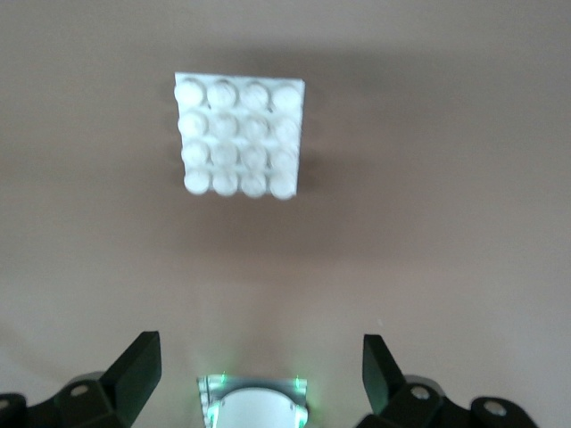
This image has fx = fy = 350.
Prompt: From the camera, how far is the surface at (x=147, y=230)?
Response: 436 mm

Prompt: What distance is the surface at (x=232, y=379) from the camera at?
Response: 598 mm

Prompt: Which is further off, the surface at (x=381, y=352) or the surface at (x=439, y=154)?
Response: the surface at (x=439, y=154)

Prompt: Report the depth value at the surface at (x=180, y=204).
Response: 417 mm

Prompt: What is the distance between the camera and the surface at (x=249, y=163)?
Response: 367 mm

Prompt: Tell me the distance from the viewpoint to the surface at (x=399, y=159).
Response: 379 mm

